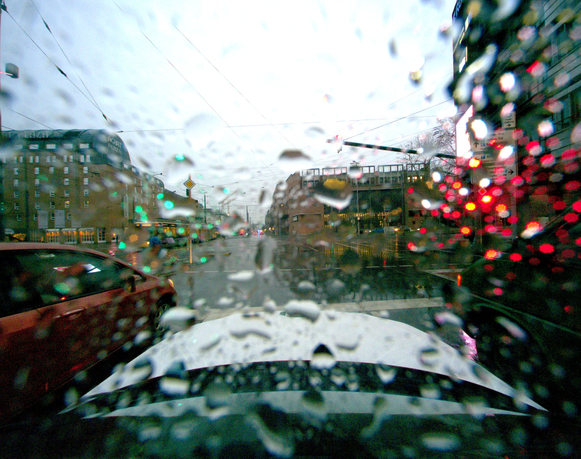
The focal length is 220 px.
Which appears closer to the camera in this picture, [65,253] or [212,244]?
[65,253]

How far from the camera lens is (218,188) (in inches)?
447

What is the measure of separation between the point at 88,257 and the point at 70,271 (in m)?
0.27

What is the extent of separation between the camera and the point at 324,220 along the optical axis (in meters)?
66.7

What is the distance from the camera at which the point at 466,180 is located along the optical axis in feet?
42.2

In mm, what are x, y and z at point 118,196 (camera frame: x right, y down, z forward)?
(-46538, -8262, 57557)

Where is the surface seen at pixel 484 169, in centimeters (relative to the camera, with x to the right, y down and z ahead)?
(1076, -327, 1228)

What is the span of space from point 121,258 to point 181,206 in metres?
9.02

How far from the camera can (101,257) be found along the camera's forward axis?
7.95 ft

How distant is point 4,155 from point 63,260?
147 inches

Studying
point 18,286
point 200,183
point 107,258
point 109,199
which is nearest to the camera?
point 18,286

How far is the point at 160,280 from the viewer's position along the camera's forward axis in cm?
319

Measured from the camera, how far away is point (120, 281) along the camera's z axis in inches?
105

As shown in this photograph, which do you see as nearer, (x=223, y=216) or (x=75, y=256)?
(x=75, y=256)

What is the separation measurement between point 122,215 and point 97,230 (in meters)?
6.87

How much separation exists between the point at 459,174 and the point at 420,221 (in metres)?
58.2

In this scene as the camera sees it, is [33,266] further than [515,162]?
No

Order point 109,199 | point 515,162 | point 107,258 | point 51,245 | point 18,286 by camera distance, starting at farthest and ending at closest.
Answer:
point 109,199
point 515,162
point 107,258
point 51,245
point 18,286

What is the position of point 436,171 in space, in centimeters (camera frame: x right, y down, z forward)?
(887, -349, 1356)

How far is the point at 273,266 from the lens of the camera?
892 cm

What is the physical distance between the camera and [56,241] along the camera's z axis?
200 centimetres

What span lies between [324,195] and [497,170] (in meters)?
56.1

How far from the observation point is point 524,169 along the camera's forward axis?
1162 centimetres
